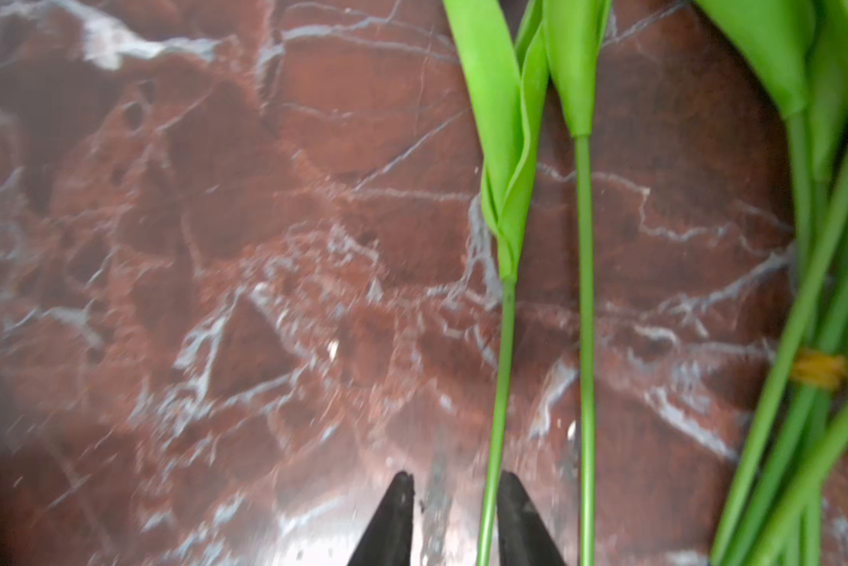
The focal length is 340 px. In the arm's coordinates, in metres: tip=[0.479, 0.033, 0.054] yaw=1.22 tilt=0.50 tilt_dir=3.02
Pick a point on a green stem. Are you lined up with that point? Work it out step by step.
Green stem: at (500, 409)
Where the gripper would land: (460, 429)
Offset right in the image ≈ 0.016 m
Offset up in the image ≈ 0.009 m
Image right, in the arm's axes = (cos(yaw), sin(yaw)) = (cos(1.22), sin(1.22)) = (0.344, 0.939)
Image up, in the arm's axes = (-sin(yaw), cos(yaw)) = (-0.939, 0.344)
Move = offset right · image right + offset up · image up = 0.016 · (0.344, 0.939) + 0.009 · (-0.939, 0.344) = (-0.003, 0.018) m
Goal = tip + move = (0.479, 0.033) + (-0.003, 0.018) = (0.476, 0.051) m
Distance to move = √((-0.003)² + 0.018²) = 0.018 m
Lined up (within 0.02 m)? 0.018 < 0.02, so yes
